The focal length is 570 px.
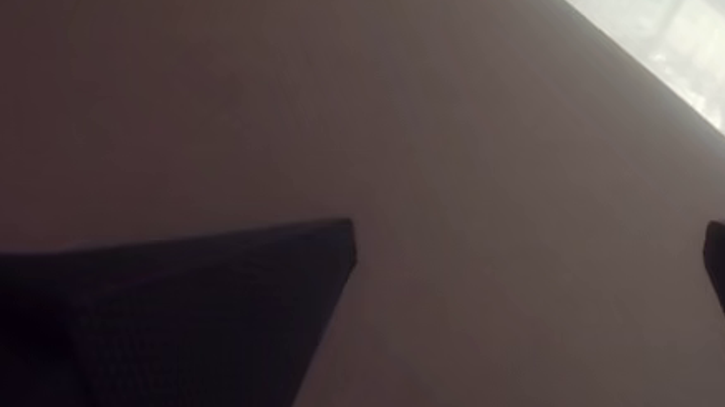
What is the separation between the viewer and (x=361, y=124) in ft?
1.065

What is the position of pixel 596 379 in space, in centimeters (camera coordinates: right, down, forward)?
(9.9, 8.4, 23.4)

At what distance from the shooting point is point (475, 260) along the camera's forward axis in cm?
27.1

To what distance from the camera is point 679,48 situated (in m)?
0.633

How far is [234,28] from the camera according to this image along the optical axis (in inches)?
13.84

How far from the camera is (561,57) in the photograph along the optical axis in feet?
1.634

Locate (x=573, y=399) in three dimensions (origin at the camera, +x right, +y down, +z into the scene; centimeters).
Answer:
(8.4, 8.8, 22.3)

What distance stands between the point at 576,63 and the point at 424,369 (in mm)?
385

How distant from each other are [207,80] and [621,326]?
0.255 metres

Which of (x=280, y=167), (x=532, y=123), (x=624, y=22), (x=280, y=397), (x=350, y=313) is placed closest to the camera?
(x=280, y=397)

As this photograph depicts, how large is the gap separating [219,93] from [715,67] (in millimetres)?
603

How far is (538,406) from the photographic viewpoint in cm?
21.8

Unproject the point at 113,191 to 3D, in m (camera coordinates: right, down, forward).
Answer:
(-0.110, 0.000, 0.232)

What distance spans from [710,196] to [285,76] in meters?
0.335

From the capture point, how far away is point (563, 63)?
1.589ft

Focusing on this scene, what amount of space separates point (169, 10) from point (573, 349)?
0.305 meters

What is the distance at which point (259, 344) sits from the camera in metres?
0.083

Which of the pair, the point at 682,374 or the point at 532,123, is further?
the point at 532,123

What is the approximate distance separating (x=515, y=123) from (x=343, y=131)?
0.135m

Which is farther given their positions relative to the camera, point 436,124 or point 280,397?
point 436,124

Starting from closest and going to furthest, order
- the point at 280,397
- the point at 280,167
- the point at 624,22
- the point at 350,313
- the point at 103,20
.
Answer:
the point at 280,397 → the point at 350,313 → the point at 280,167 → the point at 103,20 → the point at 624,22

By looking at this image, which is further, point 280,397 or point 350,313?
point 350,313

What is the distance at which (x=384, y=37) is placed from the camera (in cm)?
41.0
